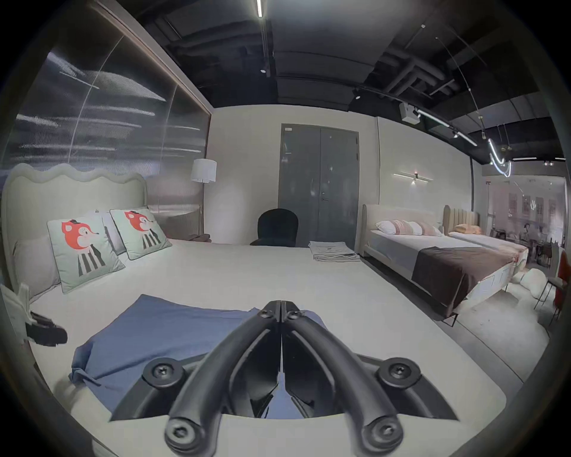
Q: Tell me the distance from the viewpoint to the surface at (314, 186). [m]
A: approx. 2.8 metres
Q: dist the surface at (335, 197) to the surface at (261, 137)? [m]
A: approx. 1.7 metres
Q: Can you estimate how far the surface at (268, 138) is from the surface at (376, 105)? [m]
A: approx. 2.4 metres
